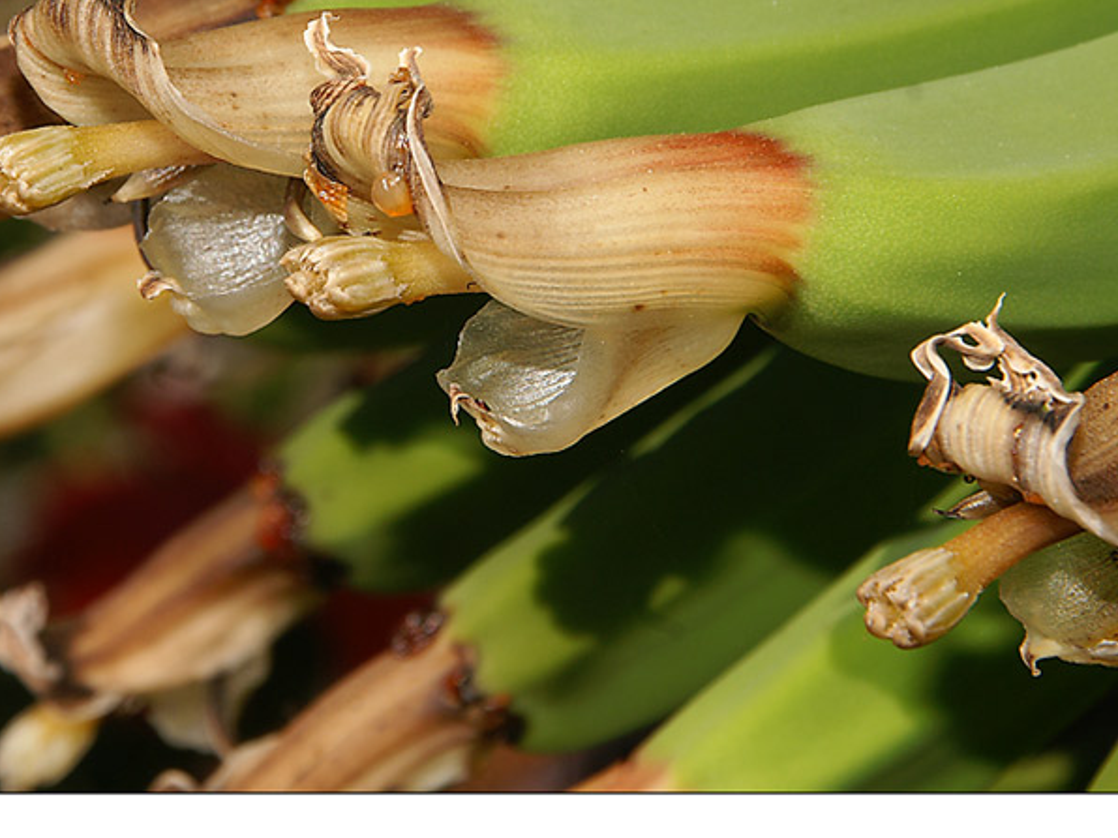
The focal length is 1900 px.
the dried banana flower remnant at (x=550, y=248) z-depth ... 15.5 cm
